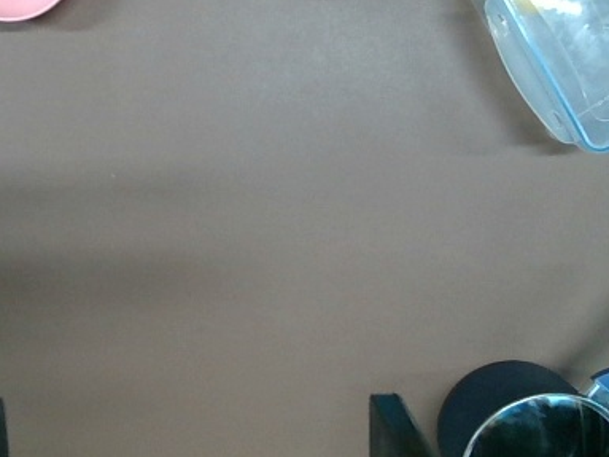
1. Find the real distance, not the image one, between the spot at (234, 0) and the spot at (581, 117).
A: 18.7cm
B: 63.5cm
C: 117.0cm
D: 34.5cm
D
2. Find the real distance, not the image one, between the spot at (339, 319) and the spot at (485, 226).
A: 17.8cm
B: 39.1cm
A
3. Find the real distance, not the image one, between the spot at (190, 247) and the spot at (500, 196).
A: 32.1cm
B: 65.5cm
A
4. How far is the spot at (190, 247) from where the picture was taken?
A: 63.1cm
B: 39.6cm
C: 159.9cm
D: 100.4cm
A
